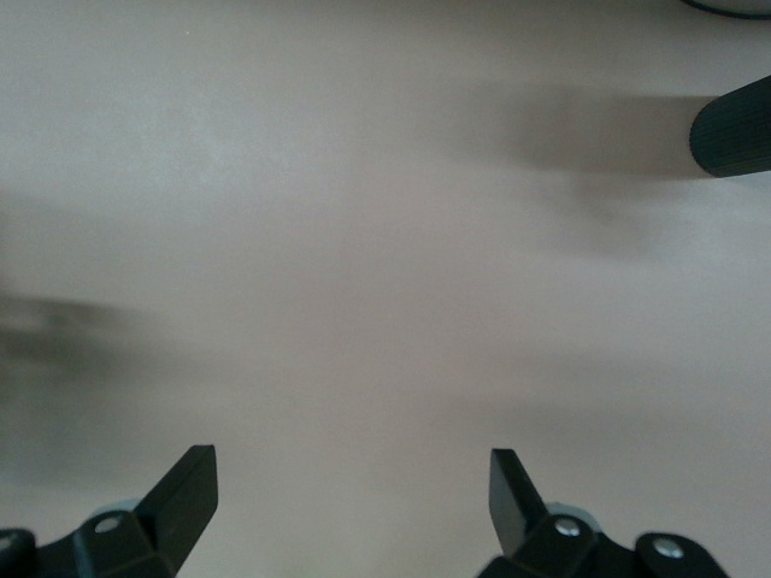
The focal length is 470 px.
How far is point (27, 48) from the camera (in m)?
0.557
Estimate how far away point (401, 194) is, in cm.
57.0
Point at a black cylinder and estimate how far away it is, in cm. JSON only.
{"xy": [731, 127], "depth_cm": 46.9}
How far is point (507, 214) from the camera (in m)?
0.569
